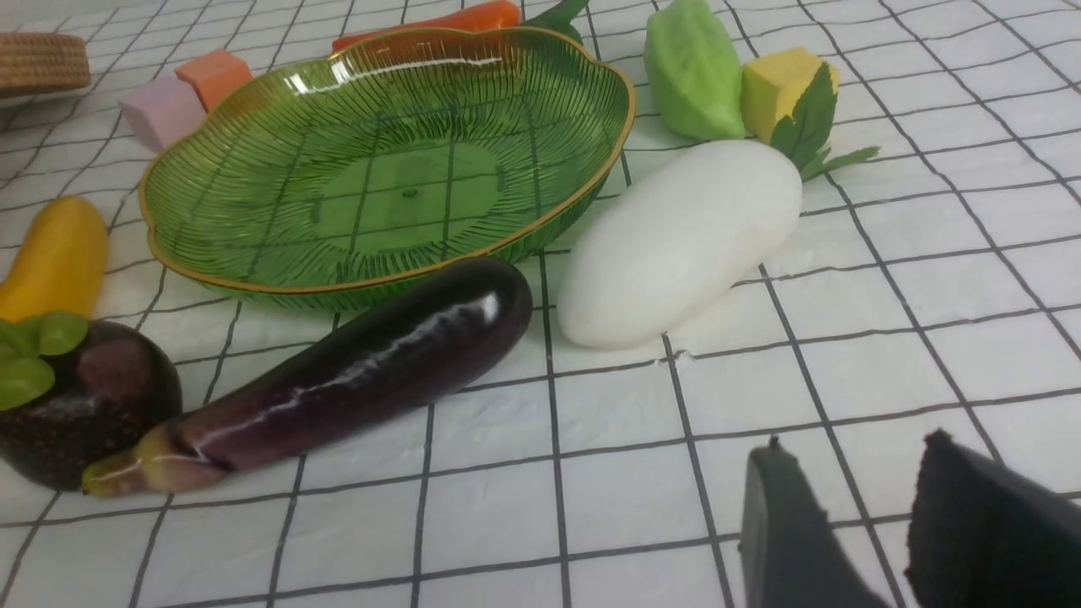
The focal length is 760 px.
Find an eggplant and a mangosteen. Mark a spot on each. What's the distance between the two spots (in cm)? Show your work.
Eggplant: pixel (355, 371), depth ≈ 27.8 cm
Mangosteen: pixel (84, 406), depth ≈ 26.7 cm
Difference across the image ≈ 9.2 cm
Depth difference = 27.8 - 26.7 = 1.1 cm
Total distance = √(difference across the image² + depth difference²) = √(9.2² + 1.1²) = 9.3 cm
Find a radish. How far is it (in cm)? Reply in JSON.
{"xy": [676, 245], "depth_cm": 29.5}
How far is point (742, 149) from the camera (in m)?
0.33
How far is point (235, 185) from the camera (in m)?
0.44
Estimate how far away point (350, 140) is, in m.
0.47
